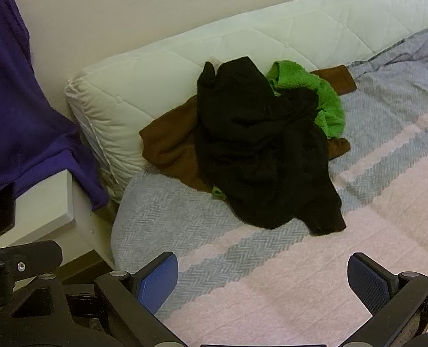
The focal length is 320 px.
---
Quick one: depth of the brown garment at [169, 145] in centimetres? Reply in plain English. Roughly 71.3 centimetres from the viewpoint.
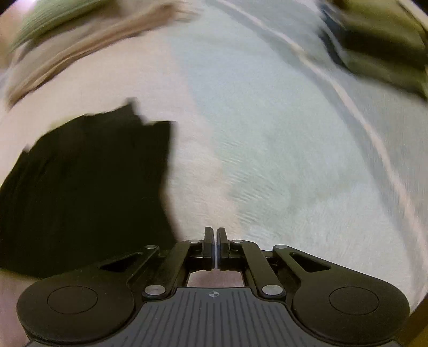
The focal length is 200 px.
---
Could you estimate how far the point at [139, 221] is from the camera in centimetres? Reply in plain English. Close to 18.7 centimetres.
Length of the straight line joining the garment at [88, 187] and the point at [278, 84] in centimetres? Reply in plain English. That's roughly 29.2 centimetres.
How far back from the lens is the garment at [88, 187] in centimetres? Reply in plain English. 20.7 centimetres.
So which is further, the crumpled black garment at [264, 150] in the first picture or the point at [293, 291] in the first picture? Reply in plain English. The crumpled black garment at [264, 150] in the first picture is the more distant one.
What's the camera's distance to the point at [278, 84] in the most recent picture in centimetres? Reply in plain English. Around 25.7 centimetres.
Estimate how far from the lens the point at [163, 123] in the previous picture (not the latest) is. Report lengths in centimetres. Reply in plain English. Its depth is about 71.9 centimetres.
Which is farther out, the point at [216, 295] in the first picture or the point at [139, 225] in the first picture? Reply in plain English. The point at [139, 225] in the first picture is the more distant one.
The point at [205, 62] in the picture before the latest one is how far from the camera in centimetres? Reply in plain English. 73.0 centimetres from the camera.
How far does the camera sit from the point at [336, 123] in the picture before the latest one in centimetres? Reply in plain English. Looks like 65.8 centimetres.
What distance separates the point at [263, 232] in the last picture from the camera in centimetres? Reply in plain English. The camera is 17.9 centimetres from the point at [263, 232] in the last picture.
